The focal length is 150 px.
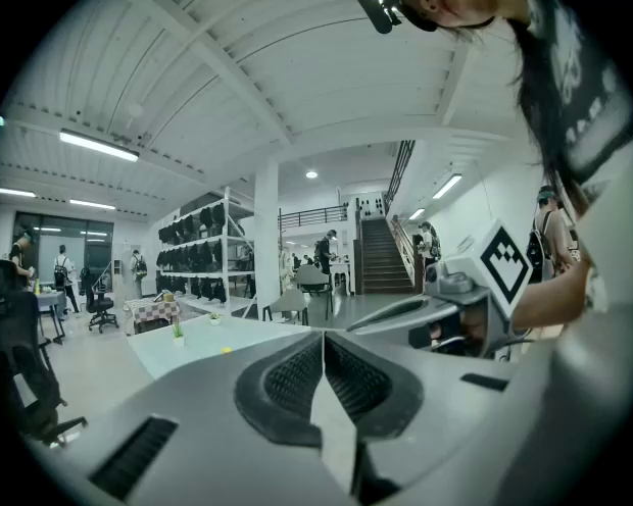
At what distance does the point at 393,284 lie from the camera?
3.503 meters

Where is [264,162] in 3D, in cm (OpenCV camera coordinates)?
(-75.9, -132.5, 201.5)

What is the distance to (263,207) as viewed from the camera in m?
1.974

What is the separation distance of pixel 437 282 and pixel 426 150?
302.0 centimetres

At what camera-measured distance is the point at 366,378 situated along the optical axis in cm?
6.5

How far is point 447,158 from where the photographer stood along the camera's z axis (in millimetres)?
2034

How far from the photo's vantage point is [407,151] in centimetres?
298.2

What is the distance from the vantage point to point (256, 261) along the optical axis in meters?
1.942

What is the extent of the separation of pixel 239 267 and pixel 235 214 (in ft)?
2.536

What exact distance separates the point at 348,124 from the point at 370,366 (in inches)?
94.56

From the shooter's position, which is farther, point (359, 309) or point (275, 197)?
point (359, 309)

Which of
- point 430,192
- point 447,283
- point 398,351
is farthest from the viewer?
point 430,192

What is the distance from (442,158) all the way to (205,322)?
3.915 meters

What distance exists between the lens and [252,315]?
203.7 centimetres

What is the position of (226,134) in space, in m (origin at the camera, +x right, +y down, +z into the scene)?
(-1.308, -1.714, 1.714)

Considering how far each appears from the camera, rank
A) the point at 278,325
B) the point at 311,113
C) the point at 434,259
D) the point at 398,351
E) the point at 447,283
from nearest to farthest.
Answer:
the point at 398,351 → the point at 447,283 → the point at 278,325 → the point at 311,113 → the point at 434,259

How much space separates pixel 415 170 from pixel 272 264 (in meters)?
3.277

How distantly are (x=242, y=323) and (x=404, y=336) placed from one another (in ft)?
3.142

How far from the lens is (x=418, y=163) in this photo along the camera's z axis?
93.88 inches

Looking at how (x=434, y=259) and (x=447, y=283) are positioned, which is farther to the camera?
(x=434, y=259)

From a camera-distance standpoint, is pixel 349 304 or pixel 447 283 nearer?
pixel 447 283

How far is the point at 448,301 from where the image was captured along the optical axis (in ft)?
0.372

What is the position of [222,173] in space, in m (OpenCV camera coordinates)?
(-1.764, -1.477, 2.442)
